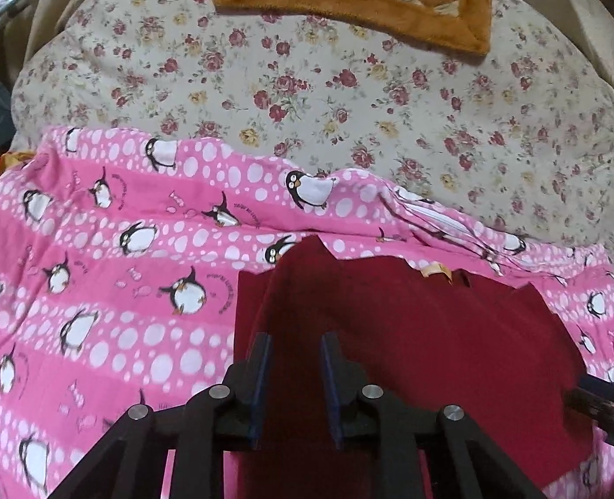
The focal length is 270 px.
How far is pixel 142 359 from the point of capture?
173 millimetres

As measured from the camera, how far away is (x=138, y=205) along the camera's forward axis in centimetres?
30.3

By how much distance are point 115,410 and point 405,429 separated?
0.198 metres

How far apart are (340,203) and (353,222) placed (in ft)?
0.101

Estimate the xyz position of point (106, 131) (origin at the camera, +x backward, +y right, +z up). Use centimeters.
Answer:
(-27.6, -27.9, 17.6)

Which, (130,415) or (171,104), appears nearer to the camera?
(130,415)

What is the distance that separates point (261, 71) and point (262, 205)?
18.5 cm

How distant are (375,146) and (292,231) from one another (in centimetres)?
14.8

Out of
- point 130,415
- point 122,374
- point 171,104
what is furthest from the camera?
point 171,104

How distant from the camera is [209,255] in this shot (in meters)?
0.287

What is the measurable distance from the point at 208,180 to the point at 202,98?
5.07 inches

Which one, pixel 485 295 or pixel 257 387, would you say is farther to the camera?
pixel 485 295

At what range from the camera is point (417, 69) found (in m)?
0.294

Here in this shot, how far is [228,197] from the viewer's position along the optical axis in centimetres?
30.3

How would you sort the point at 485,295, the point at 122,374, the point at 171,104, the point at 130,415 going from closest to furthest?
the point at 130,415 → the point at 122,374 → the point at 485,295 → the point at 171,104

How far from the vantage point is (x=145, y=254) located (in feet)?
0.882

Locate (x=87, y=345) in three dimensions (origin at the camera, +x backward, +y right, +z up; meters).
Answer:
(-0.165, -0.191, -0.079)

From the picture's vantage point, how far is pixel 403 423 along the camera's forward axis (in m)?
0.061

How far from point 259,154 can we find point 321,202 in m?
0.098

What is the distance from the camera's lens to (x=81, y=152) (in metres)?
0.275

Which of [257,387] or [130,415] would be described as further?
[257,387]

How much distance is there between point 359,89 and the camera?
302 millimetres

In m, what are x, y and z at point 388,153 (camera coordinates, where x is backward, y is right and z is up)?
(-0.311, 0.102, 0.121)
